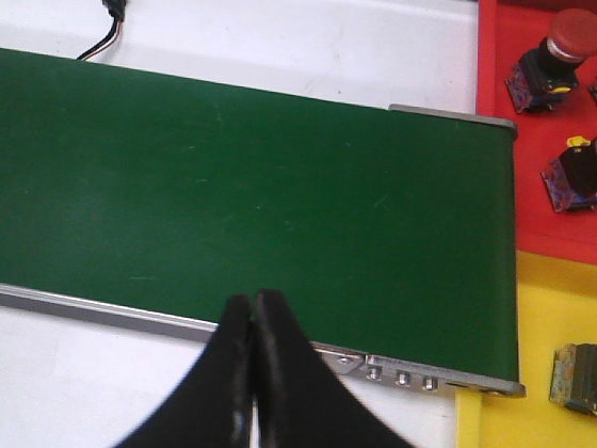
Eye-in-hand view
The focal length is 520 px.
Please report the distance between the fingertips and the red-capped button. (Unit: centimeters) A rough figure will do. Write numbers in words.
=> Thirty-three centimetres
